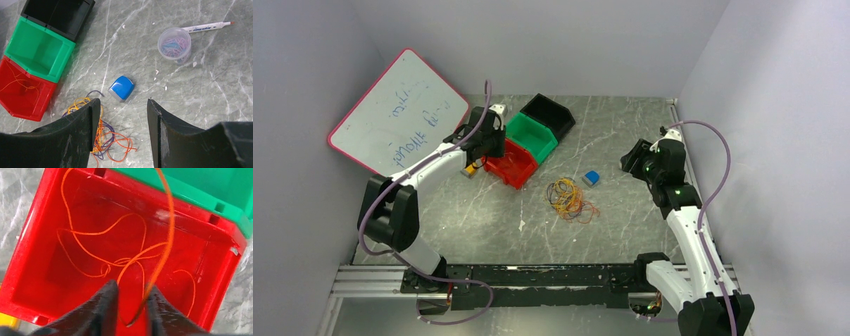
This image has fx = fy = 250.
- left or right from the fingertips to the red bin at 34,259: Left
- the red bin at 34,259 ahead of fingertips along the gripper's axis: 1.4 inches
